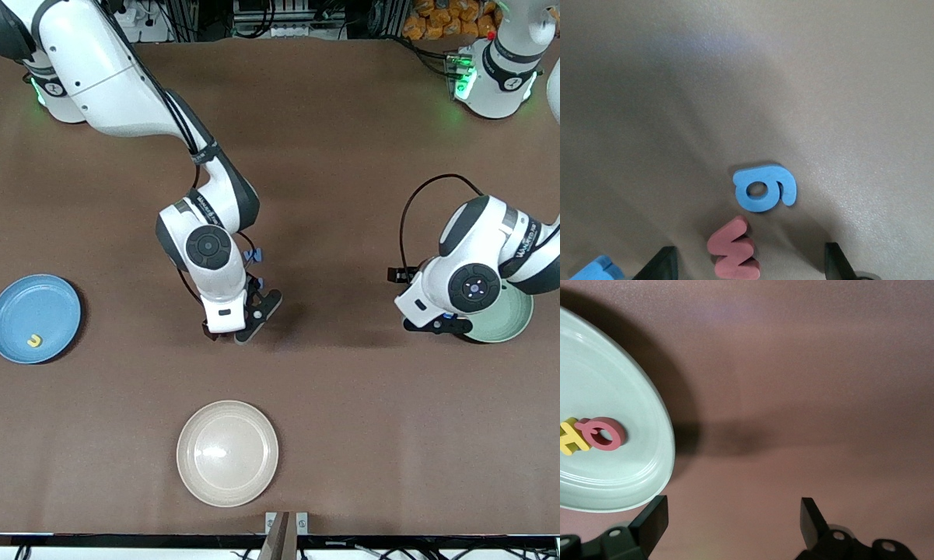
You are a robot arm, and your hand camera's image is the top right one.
Prompt: Distance of the blue letter @ (764, 187) from the gripper fingertips? Answer in a sentence.
Response: The gap from the gripper tips to the blue letter @ (764, 187) is around 4.9 centimetres.

Prompt: Side offset from my fingertips to the red letter @ (734, 257)? Answer in a sentence.
Response: Centering the tool tip on the red letter @ (734, 257) calls for a sideways translation of 0.8 centimetres left.

